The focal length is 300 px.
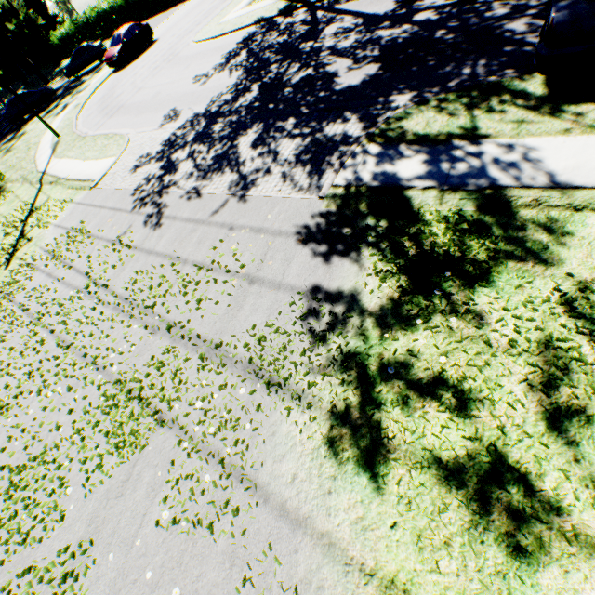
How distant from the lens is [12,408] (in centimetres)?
606

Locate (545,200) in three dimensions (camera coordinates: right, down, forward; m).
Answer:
(3.47, -1.36, 4.16)

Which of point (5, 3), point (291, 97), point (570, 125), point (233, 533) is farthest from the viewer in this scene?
point (5, 3)

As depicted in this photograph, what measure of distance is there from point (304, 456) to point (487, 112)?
6.65 metres

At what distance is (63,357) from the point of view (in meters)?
6.37

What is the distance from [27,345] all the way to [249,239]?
6020 millimetres

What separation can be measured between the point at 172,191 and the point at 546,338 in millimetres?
9101

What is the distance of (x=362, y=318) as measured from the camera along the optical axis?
4.30 meters

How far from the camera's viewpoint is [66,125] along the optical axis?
19.1m

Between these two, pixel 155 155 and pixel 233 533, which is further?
pixel 155 155

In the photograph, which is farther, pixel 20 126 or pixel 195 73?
pixel 20 126

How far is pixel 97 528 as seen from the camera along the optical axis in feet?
13.3

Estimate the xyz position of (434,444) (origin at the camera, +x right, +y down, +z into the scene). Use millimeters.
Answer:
(1450, 1558, 3146)

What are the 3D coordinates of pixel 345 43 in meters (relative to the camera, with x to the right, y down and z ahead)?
(1.60, -8.47, 9.91)

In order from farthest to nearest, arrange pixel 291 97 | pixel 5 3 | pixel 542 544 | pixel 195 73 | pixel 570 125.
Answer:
pixel 5 3 > pixel 195 73 > pixel 291 97 > pixel 570 125 > pixel 542 544

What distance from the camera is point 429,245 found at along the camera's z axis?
4.46 metres

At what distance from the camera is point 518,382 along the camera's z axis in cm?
322

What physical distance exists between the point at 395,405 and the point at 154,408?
3671 millimetres

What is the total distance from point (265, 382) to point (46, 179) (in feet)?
53.2

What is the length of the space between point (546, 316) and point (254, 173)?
6606 mm

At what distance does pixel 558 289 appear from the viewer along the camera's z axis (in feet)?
11.6

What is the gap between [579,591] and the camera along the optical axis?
2346mm

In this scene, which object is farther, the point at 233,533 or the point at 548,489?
the point at 233,533
